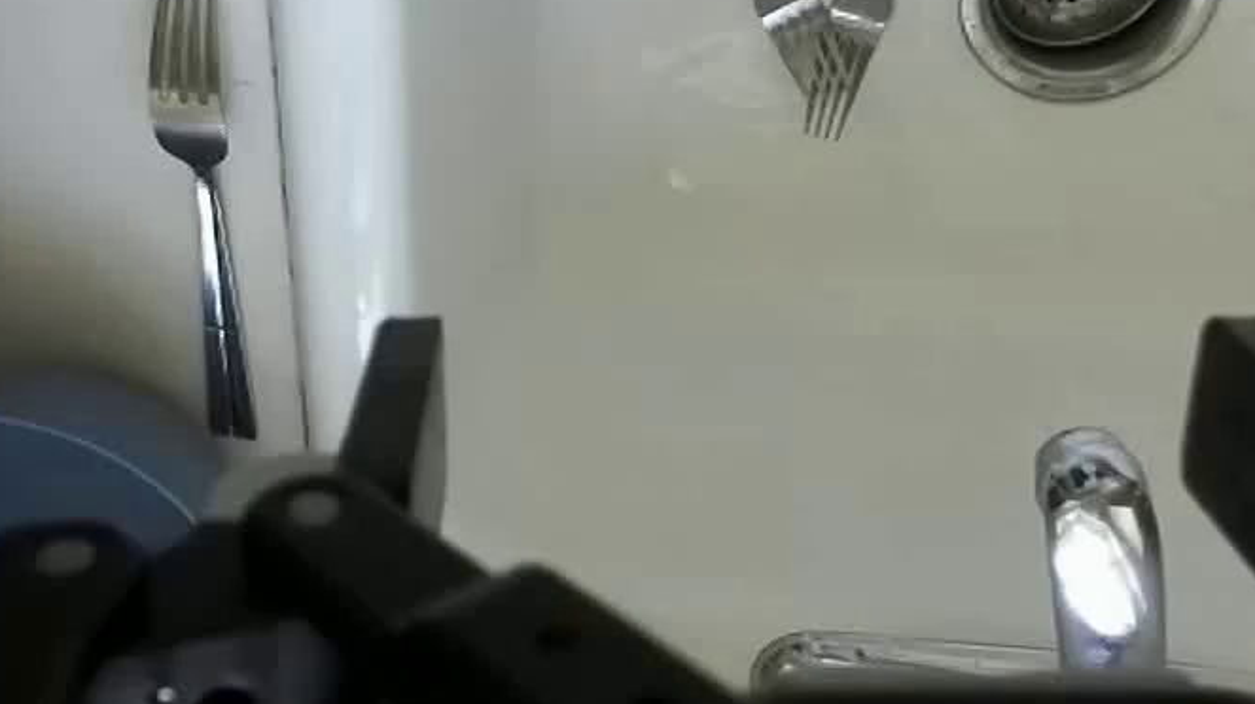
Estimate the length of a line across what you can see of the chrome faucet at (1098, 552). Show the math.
Actual size ~ 2.6 cm
Edge pixels: (1048, 558), (1159, 545)
Size in pixels = sqrt((1159 - 1048)**2 + (558 - 545)**2) = 112 px
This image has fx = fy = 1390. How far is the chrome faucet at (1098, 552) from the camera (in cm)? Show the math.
Depth = focal length * actual size / size in pixels = 1390 * 2.6 / 112 = 32.3 cm
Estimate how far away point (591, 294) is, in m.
0.677
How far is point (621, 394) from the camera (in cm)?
62.5
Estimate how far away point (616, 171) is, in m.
0.671
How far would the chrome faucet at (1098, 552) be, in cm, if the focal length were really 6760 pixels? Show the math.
Depth = focal length * actual size / size in pixels = 6760 * 2.6 / 112 = 156.9 cm
